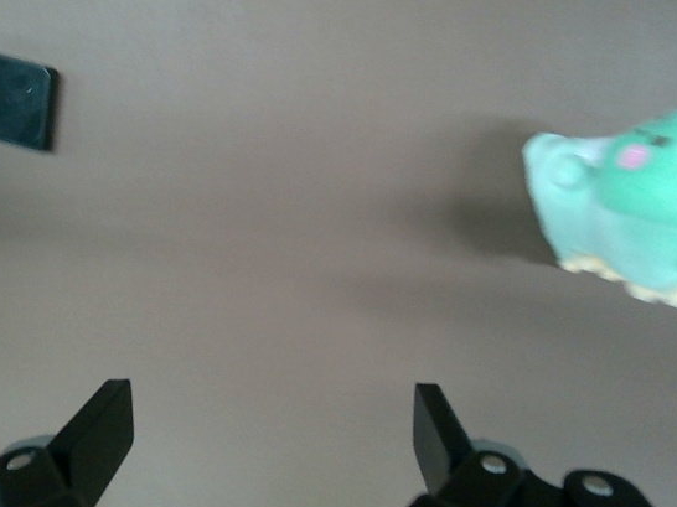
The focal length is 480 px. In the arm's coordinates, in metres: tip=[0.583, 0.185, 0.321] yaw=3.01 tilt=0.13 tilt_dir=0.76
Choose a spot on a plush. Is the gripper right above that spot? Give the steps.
Plush: at (616, 200)
Where the gripper would land: (321, 210)
Gap right in the image ~ 0.207 m
Gap up in the image ~ 0.034 m
Image right, in the arm's axes = (cos(yaw), sin(yaw)) = (cos(3.01), sin(3.01)) = (-0.991, 0.131)
Image up, in the arm's axes = (-sin(yaw), cos(yaw)) = (-0.131, -0.991)
Move = gap right * image right + gap up * image up = 0.207 * (-0.991, 0.131) + 0.034 * (-0.131, -0.991) = (-0.210, -0.007) m
Goal = tip + move = (0.583, 0.185) + (-0.210, -0.007) = (0.373, 0.178) m
Length of the move = sqrt((-0.210)**2 + (-0.007)**2) = 0.210 m
Lined up (within 0.02 m)? 0.210 >= 0.02, so no
